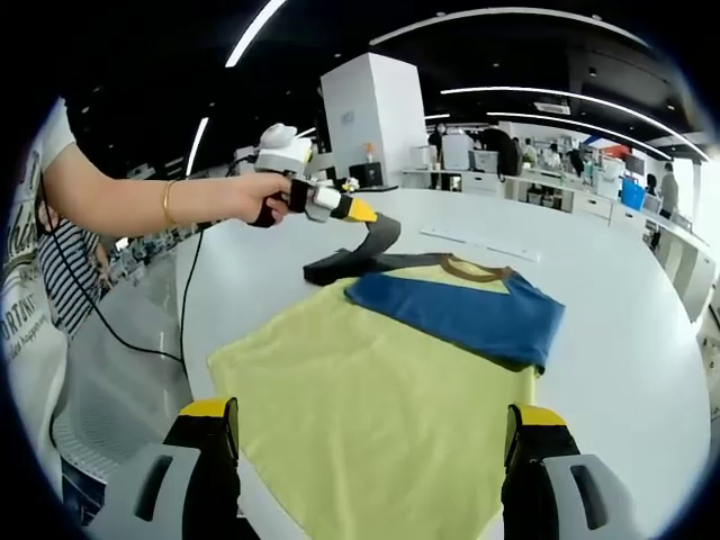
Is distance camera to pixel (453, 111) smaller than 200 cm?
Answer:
No
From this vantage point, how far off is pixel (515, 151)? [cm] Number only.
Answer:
164.8
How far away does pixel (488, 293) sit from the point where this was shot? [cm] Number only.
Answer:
31.8
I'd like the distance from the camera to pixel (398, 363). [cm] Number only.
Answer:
24.4
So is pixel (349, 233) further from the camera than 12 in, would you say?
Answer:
Yes
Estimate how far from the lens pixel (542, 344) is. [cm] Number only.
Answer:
20.8
